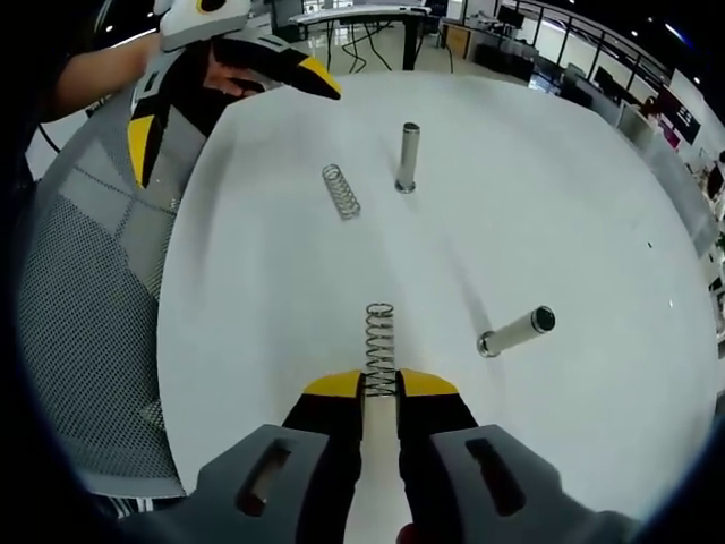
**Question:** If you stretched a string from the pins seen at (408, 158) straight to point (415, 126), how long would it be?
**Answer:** Approximately 0.025 metres

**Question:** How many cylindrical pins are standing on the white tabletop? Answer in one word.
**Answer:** Two

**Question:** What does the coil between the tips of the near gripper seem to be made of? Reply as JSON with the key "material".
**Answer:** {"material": "metal"}

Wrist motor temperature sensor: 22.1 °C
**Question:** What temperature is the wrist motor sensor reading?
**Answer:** The wrist motor sensor reads 22.1 °C.

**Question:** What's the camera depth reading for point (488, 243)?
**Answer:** Approximately 0.160 metres

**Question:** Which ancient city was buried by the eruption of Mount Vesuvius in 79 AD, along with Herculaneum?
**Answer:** Pompeii

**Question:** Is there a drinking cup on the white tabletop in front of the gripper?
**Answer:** No, there isn't.

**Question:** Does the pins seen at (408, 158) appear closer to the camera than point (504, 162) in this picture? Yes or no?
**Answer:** Yes

